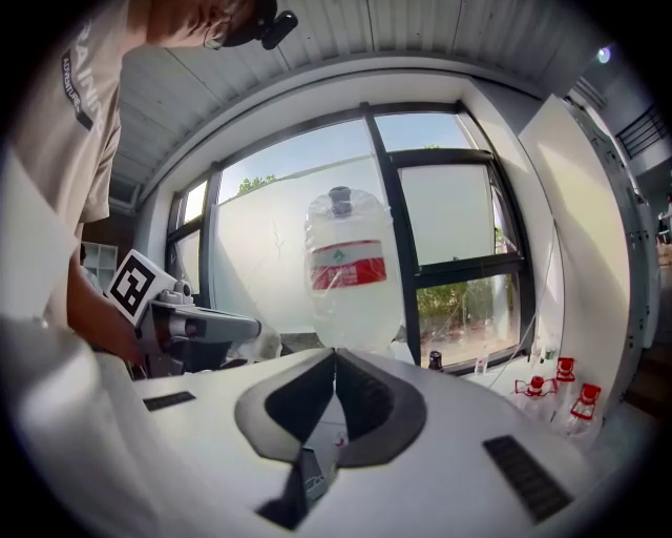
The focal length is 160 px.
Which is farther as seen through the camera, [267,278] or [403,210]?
[267,278]

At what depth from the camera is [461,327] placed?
3.007 ft

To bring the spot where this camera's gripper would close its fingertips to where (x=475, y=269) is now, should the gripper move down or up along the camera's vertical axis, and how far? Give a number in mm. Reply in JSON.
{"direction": "up", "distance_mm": 51}

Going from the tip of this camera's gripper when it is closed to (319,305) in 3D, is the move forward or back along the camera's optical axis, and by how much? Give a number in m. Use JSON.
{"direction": "forward", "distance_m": 0.275}

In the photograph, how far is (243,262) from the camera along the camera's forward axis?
1.202m

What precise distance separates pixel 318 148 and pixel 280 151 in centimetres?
38.4

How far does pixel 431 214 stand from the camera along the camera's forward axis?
0.920m

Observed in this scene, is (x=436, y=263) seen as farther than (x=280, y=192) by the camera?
No

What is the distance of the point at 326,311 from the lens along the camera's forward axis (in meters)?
0.363

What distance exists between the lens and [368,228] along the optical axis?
35.9cm

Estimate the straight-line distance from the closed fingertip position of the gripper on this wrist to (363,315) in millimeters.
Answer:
241

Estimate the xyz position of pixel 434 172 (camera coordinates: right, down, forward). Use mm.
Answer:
(693, -687, 923)

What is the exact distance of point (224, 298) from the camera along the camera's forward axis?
1231 mm

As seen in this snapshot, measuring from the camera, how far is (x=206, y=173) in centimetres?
141.0

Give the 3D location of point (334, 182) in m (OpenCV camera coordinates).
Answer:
(-0.019, -0.634, 1.070)

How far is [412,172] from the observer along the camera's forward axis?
95.3 centimetres

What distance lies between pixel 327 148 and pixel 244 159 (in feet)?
3.085

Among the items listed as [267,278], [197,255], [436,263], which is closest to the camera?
[436,263]

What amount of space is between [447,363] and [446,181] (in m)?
1.276

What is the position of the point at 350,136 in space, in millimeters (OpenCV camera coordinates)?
(110, -1108, 1088)

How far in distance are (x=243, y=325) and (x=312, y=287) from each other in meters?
0.238

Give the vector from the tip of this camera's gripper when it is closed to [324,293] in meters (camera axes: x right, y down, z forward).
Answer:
(-0.021, 0.004, 0.258)

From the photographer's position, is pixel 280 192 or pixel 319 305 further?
pixel 280 192

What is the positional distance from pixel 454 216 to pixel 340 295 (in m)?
1.035

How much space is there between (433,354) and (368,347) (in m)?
0.679

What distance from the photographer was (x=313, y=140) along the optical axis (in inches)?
45.69

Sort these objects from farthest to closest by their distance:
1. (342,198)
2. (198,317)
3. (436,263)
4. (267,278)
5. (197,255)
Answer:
(197,255)
(267,278)
(436,263)
(342,198)
(198,317)
